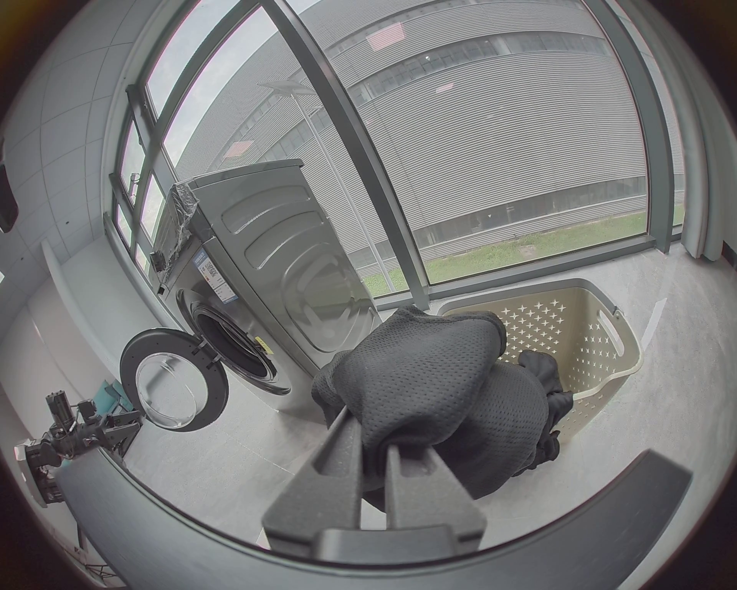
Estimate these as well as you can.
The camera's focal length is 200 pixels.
Input: Need the farther of the spot at (x=417, y=257) and the spot at (x=392, y=289) from the camera.
Output: spot at (x=392, y=289)
Input: Need the farther of the spot at (x=490, y=178) and the spot at (x=449, y=240) from the camera.
Output: spot at (x=449, y=240)
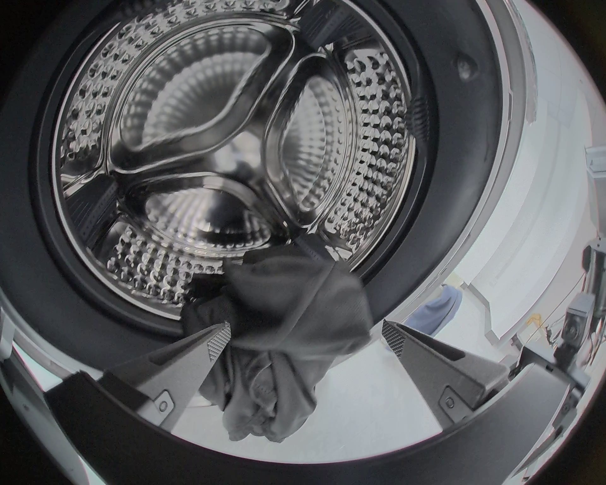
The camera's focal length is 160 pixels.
Input: Need the farther of the spot at (x=291, y=136) and the spot at (x=269, y=240) from the camera.
Output: spot at (x=269, y=240)
Input: Need the farther of the spot at (x=242, y=152) and the spot at (x=273, y=172) from the camera.
Output: spot at (x=273, y=172)
